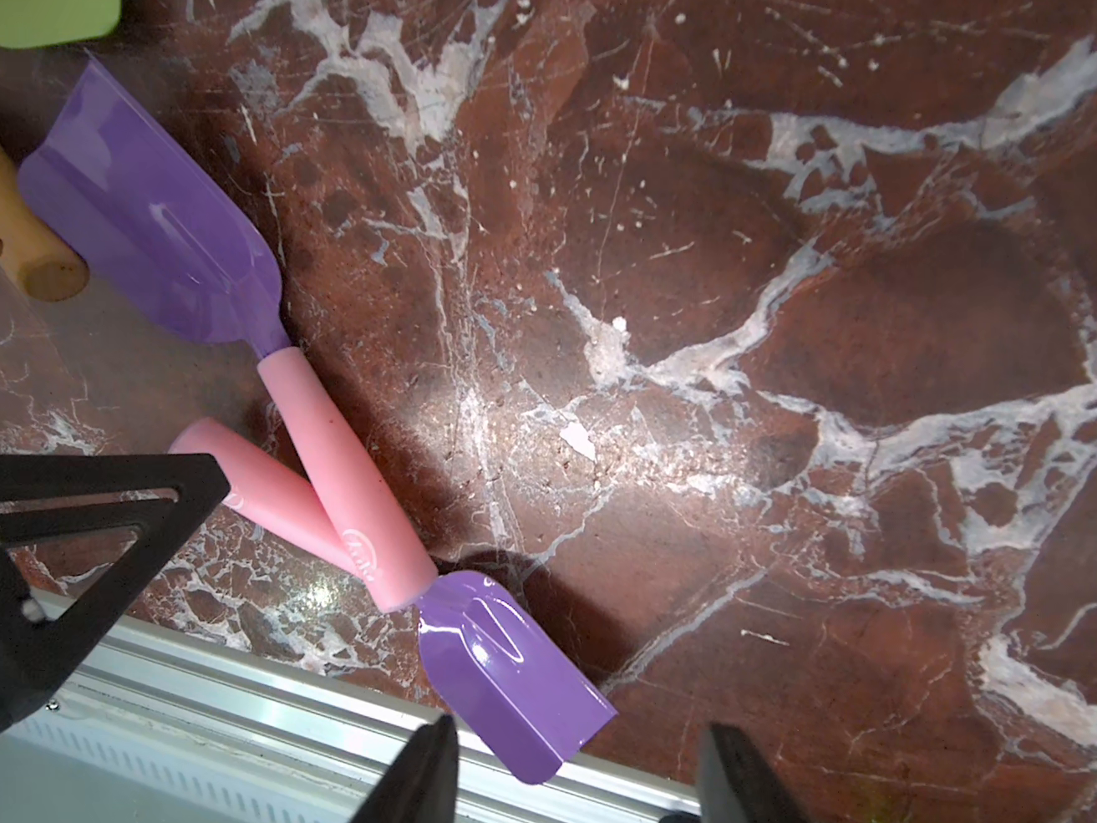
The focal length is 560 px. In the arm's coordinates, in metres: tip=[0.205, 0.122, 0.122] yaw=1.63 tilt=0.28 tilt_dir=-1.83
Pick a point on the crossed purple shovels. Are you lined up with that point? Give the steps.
Crossed purple shovels: pixel (347, 529)
Going straight down, the gripper lands at: (666, 452)
Offset right in the picture ≈ -0.114 m
Offset up in the picture ≈ -0.029 m
Picture right, in the arm's axes = (cos(yaw), sin(yaw)) = (cos(1.63), sin(1.63)) = (-0.059, 0.998)
Picture up, in the arm's axes = (-sin(yaw), cos(yaw)) = (-0.998, -0.059)
Move = offset right · picture right + offset up · picture up = -0.114 · (-0.059, 0.998) + (-0.029) · (-0.998, -0.059) = (0.036, -0.112) m
New position = tip + move = (0.205, 0.122) + (0.036, -0.112) = (0.241, 0.010) m
Length of the move = √(0.036² + (-0.112)²) = 0.118 m
Lined up (within 0.02 m)? 0.118 ≥ 0.02, so no
